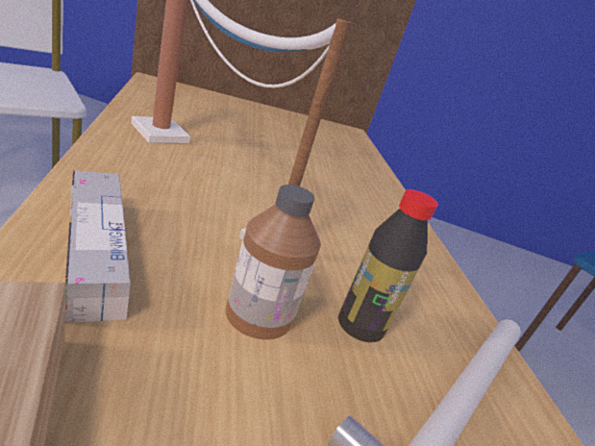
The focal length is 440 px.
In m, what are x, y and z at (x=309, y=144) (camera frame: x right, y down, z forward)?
(0.012, -0.079, 0.444)

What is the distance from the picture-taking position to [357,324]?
1.370ft

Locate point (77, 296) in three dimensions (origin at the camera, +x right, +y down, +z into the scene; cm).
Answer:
(-16.8, 5.6, 33.7)

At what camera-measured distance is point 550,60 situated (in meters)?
2.220

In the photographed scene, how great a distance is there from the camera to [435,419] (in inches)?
13.16

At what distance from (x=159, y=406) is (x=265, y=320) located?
0.358ft

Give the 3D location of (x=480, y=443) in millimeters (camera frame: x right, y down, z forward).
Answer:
(151, 183, 355)

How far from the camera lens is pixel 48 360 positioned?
0.819ft

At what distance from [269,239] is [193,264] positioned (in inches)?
5.50

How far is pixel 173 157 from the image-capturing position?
66.1 centimetres

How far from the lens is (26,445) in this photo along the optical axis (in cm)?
20.8

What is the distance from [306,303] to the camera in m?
0.450

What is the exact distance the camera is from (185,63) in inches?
38.69

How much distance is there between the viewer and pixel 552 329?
1.969 meters

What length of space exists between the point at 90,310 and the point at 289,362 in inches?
6.58
